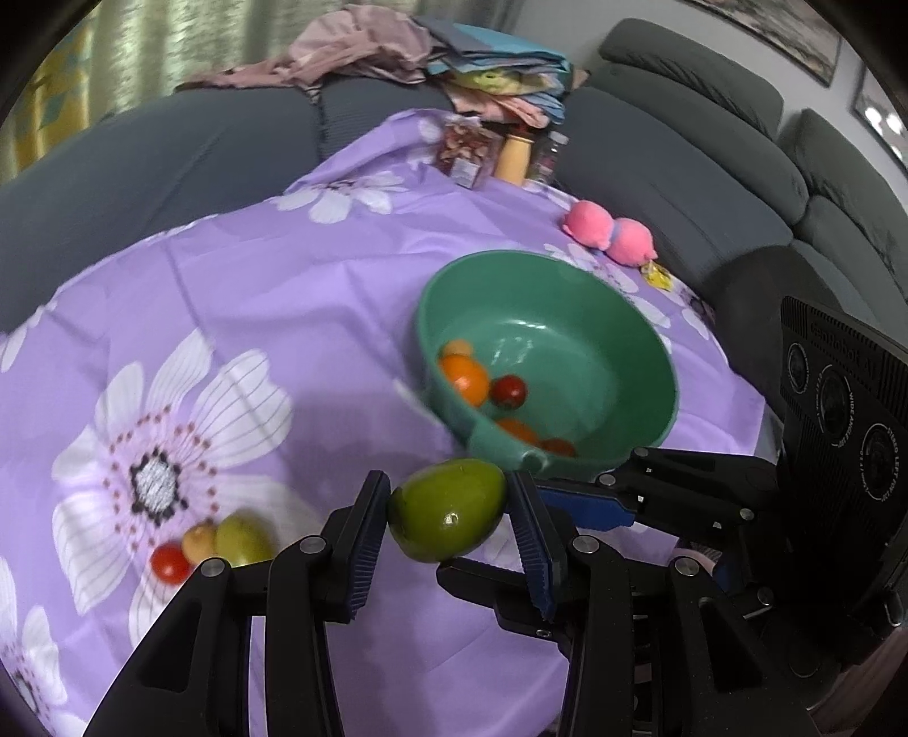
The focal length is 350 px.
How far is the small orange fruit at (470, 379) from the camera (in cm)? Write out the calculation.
Physical span: about 4.0 cm
Edge pixels: (451, 354), (485, 398)
Span in pixels = sqrt((485 - 451)^2 + (398 - 354)^2) = 56 px
Depth = focal length * physical span / span in pixels = 350 * 4.0 / 56 = 25.0 cm
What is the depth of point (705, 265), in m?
0.549
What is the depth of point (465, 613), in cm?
17.3
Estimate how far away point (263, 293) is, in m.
0.293
